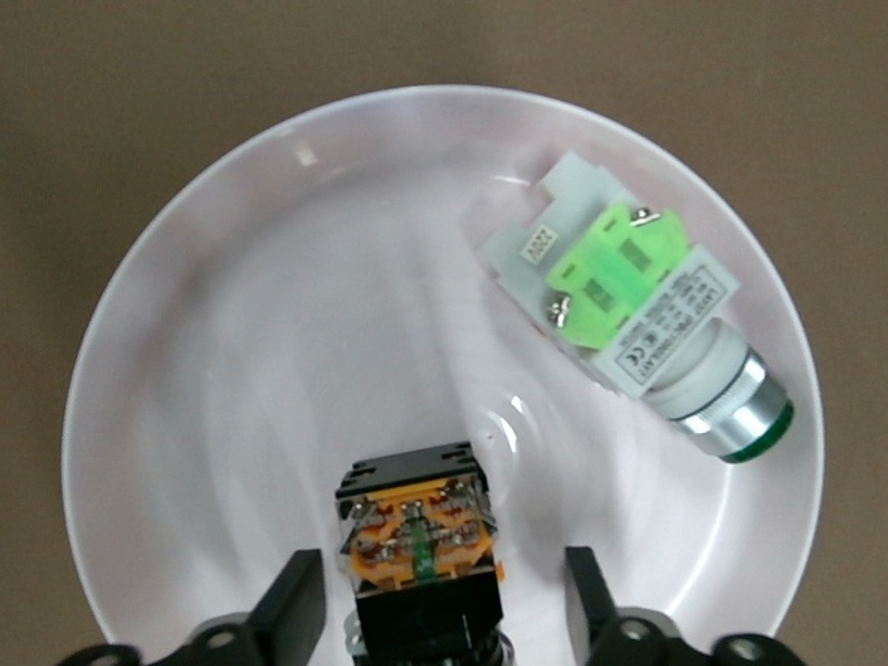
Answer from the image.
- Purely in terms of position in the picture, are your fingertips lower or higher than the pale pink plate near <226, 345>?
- lower
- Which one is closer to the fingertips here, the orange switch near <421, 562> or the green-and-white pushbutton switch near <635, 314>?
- the orange switch
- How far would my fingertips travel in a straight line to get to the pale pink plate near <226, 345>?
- 3.4 inches
